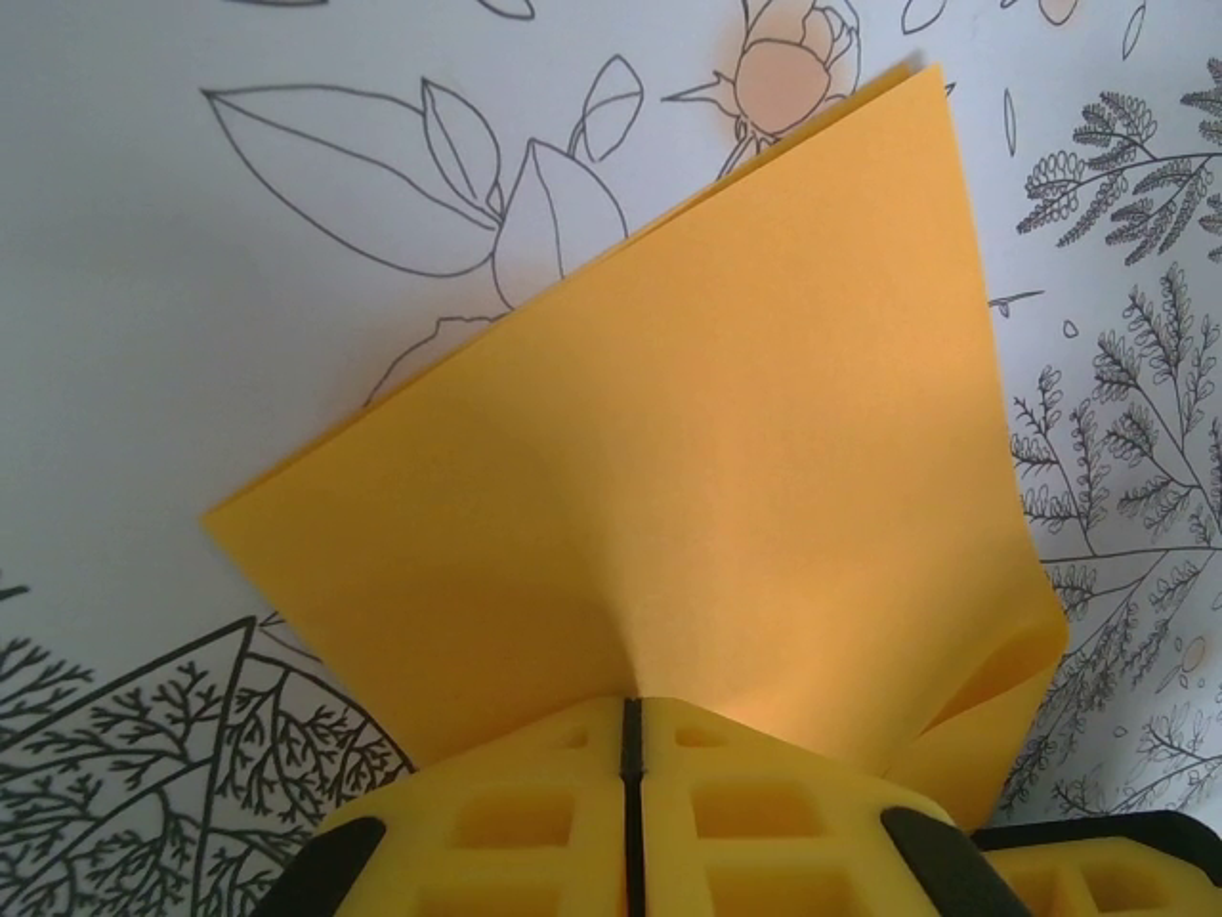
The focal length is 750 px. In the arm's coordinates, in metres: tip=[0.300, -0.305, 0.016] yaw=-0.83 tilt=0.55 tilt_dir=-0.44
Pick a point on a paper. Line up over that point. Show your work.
Paper: at (625, 497)
Spot straight below the gripper: (628, 728)
Error right in the picture ≈ -0.001 m
Error up in the picture ≈ 0.032 m
Picture right, in the arm's axes = (cos(yaw), sin(yaw)) = (cos(-0.83), sin(-0.83)) = (0.675, -0.738)
Picture up, in the arm's axes = (-sin(yaw), cos(yaw)) = (0.738, 0.675)
Move = error right × picture right + error up × picture up = -0.001 × (0.675, -0.738) + 0.032 × (0.738, 0.675) = (0.023, 0.022) m
Goal = tip + move = (0.300, -0.305) + (0.023, 0.022) = (0.323, -0.283) m
Length of the move = √(0.023² + 0.022²) = 0.032 m
Lined up before moving (within 0.02 m)? 0.032 ≥ 0.02, so no
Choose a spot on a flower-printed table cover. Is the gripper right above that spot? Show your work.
Flower-printed table cover: at (270, 205)
Spot straight below the gripper: (628, 728)
Error right in the picture ≈ -0.034 m
Error up in the picture ≈ 0.062 m
Picture right, in the arm's axes = (cos(yaw), sin(yaw)) = (cos(-0.83), sin(-0.83)) = (0.675, -0.738)
Picture up, in the arm's axes = (-sin(yaw), cos(yaw)) = (0.738, 0.675)
Move = error right × picture right + error up × picture up = -0.034 × (0.675, -0.738) + 0.062 × (0.738, 0.675) = (0.023, 0.067) m
Goal = tip + move = (0.300, -0.305) + (0.023, 0.067) = (0.323, -0.238) m
Length of the move = √(0.023² + 0.067²) = 0.071 m
Lined up (within 0.02 m)? 0.071 ≥ 0.02, so no
